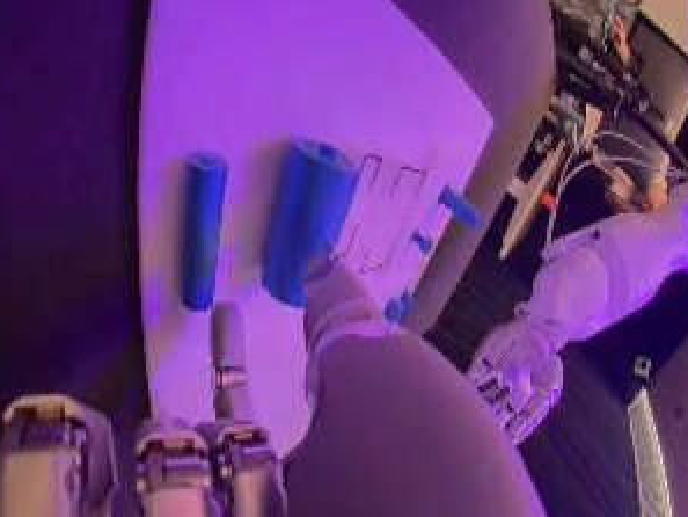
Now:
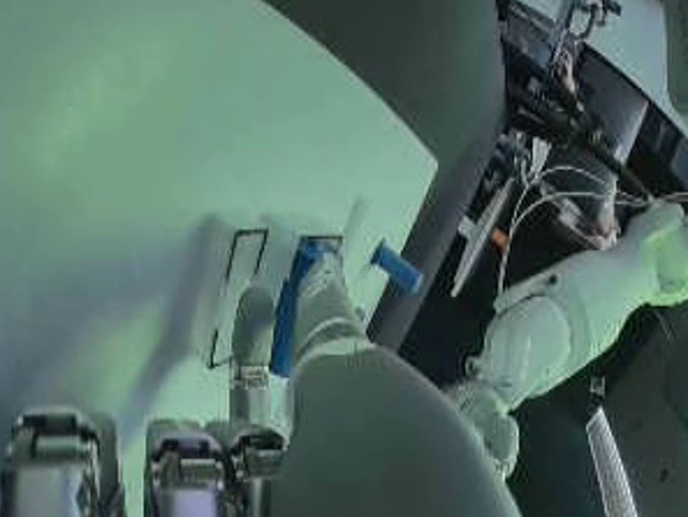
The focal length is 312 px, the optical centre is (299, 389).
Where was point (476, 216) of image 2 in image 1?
[526, 177]
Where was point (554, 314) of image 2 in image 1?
[597, 266]
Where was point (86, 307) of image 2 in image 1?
[261, 188]
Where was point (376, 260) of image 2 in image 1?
[443, 200]
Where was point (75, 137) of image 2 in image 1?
[279, 67]
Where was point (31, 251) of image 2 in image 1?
[240, 137]
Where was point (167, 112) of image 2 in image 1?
[329, 62]
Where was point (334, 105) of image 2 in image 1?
[423, 68]
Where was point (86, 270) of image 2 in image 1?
[267, 160]
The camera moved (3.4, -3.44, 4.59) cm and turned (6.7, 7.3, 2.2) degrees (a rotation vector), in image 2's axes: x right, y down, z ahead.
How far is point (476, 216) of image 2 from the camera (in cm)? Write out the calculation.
Match in image 1: (526, 177)
Lens distortion: too large to triangulate
Estimated depth ~ 138.3 cm
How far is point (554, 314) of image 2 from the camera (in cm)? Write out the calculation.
Match in image 1: (597, 266)
Lens distortion: too large to triangulate
Estimated depth ~ 28.7 cm
